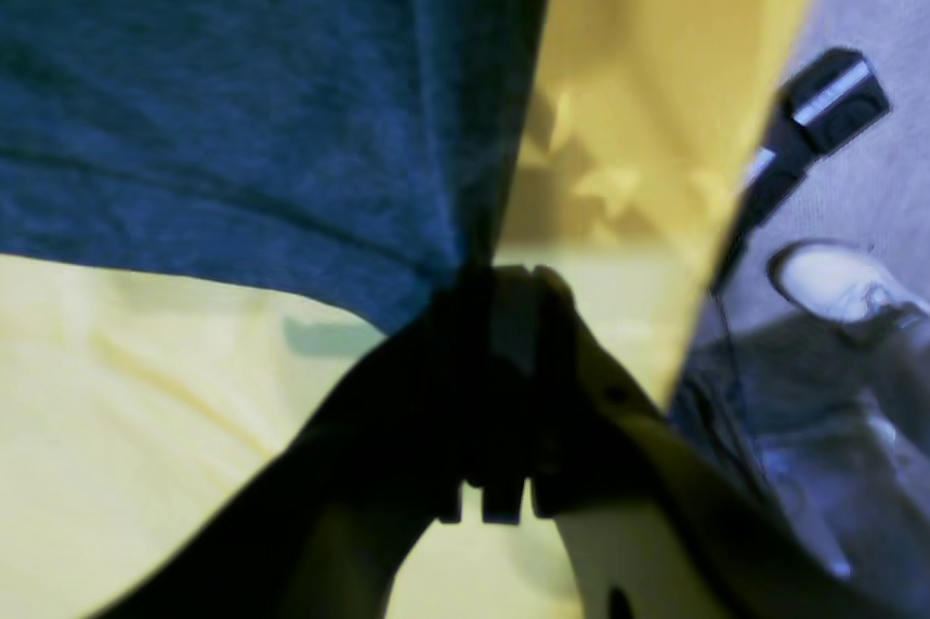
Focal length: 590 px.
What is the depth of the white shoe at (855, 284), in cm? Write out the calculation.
Actual size ~ 12.4 cm
Opposite edges: (829, 324), (873, 258)
Apparent size = sqrt((873 - 829)**2 + (324 - 258)**2) = 79 px
Distance from the camera = focal length * actual size / apparent size = 590 * 12.4 / 79 = 92.6 cm
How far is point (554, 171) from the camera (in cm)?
14.0
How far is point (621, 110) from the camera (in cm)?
13.2
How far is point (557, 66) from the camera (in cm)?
12.7
